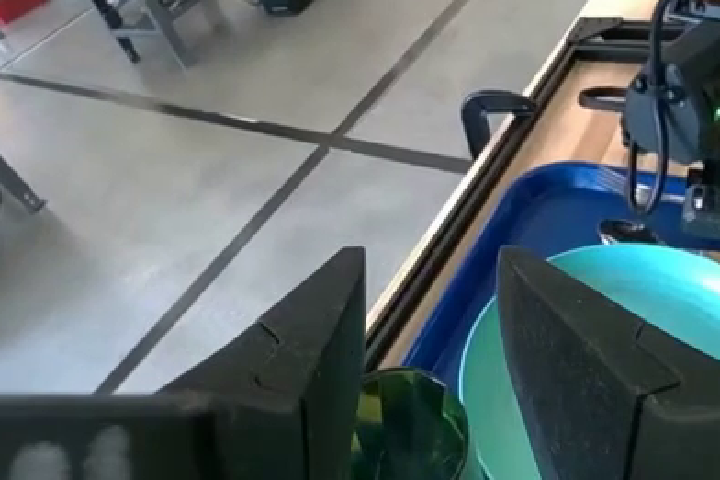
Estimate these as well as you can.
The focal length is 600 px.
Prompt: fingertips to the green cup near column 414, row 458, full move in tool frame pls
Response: Right: 0.9 cm, then down: 26.4 cm, then forward: 21.6 cm.

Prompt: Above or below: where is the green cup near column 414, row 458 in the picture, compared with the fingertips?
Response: Below.

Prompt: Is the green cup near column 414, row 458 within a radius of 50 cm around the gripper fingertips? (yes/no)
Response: Yes.

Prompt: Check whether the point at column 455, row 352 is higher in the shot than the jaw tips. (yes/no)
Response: No.

